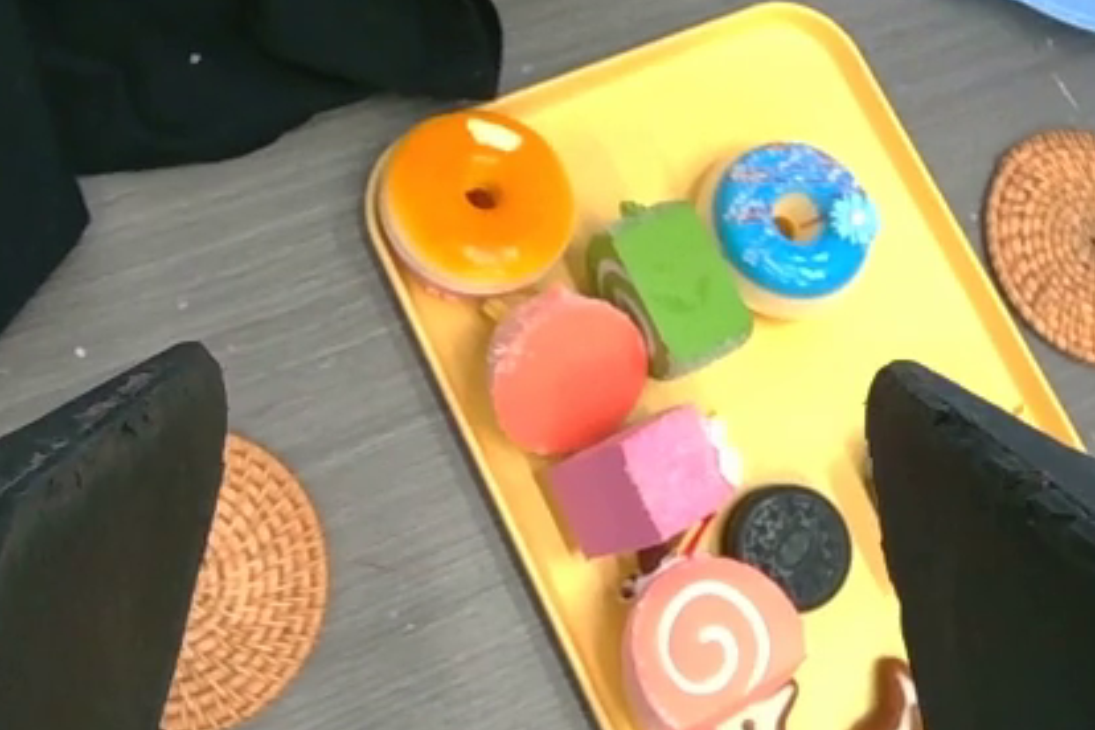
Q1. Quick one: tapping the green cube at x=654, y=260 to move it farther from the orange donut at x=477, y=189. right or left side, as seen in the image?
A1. left

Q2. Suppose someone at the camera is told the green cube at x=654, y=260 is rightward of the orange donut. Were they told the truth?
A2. yes

